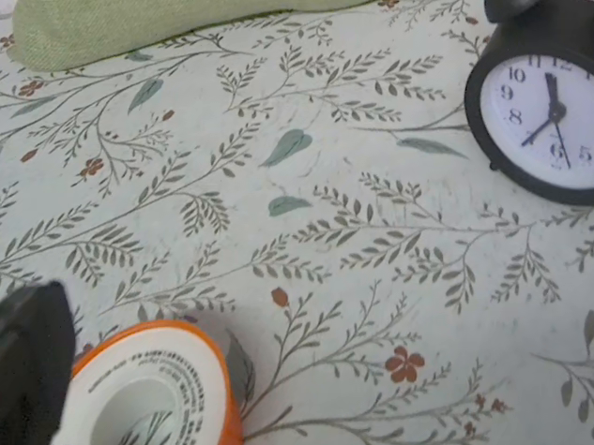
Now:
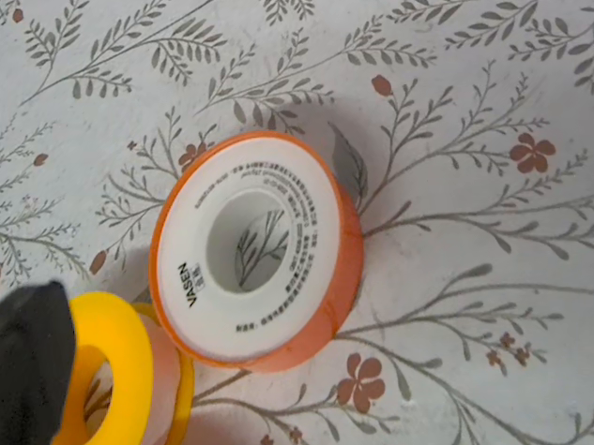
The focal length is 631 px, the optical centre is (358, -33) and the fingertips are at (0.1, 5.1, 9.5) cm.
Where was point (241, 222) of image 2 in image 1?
[126, 420]
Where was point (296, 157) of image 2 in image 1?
[194, 348]
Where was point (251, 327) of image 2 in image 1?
out of view
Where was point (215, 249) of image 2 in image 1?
[98, 440]
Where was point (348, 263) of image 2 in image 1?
out of view
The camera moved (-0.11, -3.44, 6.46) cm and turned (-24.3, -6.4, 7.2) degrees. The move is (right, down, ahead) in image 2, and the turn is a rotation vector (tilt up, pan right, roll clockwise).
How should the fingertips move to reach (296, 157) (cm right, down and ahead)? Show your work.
Match in image 1: (194, 348)
Lens distortion: small, but non-square pixels can throw off triangulation
Estimated depth ≈ 23.0 cm
Right of the camera ≈ -2.3 cm
Down from the camera ≈ 6.5 cm
Offset = (right, down, depth) − fingertips = (-2.3, 6.5, 23.0) − (0.1, 5.1, 9.5) = (-2.4, 1.4, 13.5) cm
Between the fingers? no
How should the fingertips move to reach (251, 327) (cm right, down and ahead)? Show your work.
Match in image 1: out of view, so can't triangulate
Estimated depth ≈ 20.4 cm
Right of the camera ≈ -3.5 cm
Down from the camera ≈ 10.9 cm
Offset = (right, down, depth) − fingertips = (-3.5, 10.9, 20.4) − (0.1, 5.1, 9.5) = (-3.6, 5.8, 10.9) cm
Between the fingers? no
